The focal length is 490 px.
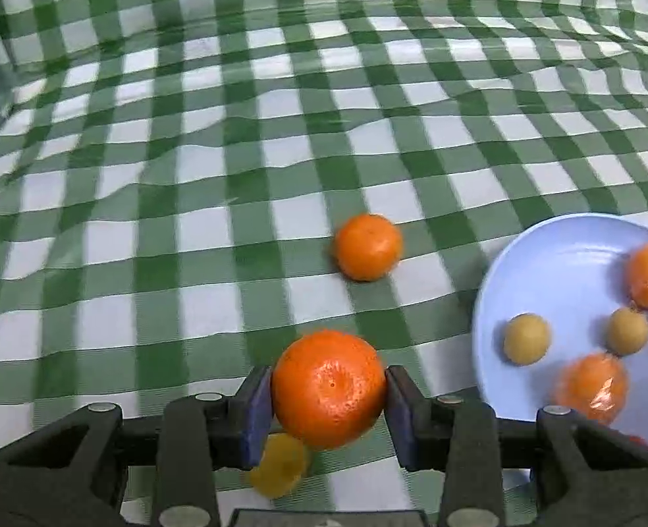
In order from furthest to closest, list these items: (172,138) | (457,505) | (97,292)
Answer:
(172,138) → (97,292) → (457,505)

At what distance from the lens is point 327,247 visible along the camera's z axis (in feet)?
0.981

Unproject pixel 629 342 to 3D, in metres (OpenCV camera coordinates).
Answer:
(0.169, 0.045, 0.233)

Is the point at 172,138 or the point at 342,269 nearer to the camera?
the point at 342,269

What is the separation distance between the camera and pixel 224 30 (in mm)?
443

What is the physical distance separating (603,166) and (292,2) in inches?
13.00

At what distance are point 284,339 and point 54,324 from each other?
13.6 cm

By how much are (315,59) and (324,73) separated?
0.84 inches

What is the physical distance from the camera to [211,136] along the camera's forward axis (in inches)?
13.80

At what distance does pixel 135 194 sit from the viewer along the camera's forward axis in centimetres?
31.5

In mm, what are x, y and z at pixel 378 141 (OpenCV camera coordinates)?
(39, -88, 347)

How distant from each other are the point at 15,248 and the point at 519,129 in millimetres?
385

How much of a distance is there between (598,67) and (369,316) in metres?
0.374

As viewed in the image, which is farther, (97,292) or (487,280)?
(97,292)

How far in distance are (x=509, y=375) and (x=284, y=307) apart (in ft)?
0.419

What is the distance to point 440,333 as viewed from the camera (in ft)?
0.864

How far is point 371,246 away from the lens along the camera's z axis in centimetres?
27.3

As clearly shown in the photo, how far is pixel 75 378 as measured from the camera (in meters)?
0.236

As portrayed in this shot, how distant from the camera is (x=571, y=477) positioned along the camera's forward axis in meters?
0.066

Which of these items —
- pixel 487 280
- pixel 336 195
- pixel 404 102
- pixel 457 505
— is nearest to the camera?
pixel 457 505

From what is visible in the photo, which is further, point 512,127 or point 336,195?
point 512,127

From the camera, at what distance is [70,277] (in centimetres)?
27.3

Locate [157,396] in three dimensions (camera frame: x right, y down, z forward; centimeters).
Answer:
(-8.6, 6.8, 23.6)
